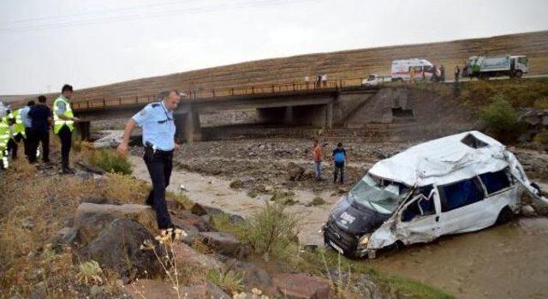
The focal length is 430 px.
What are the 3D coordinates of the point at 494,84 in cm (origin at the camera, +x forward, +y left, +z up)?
(3306, -1683, 497)

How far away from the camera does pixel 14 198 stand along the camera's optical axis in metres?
6.66

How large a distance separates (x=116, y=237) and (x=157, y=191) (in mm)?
1261

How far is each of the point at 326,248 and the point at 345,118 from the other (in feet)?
95.1

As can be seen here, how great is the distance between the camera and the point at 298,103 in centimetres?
3925

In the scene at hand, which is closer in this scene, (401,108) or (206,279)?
(206,279)

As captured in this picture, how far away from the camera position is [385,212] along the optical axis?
9.83m

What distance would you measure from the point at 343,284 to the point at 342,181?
13423 mm

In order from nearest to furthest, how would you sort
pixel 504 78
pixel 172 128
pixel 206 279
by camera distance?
pixel 206 279
pixel 172 128
pixel 504 78

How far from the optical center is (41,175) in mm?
8883

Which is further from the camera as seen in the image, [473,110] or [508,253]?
[473,110]

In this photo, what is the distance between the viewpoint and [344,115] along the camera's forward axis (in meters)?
38.7

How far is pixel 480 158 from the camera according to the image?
1125cm

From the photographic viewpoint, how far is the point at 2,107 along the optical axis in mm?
11250

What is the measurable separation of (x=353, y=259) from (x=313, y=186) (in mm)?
9990

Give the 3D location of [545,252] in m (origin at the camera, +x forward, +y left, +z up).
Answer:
(10.18, -6.39, -2.41)

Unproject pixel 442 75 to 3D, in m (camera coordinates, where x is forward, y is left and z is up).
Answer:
(37.53, -14.58, 6.38)

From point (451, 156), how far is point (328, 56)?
59.8m

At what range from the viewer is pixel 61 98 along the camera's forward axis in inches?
344

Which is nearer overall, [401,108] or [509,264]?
[509,264]

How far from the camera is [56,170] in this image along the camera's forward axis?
31.8 feet

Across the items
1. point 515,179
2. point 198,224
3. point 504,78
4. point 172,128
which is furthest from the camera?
point 504,78

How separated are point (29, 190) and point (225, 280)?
4.33m
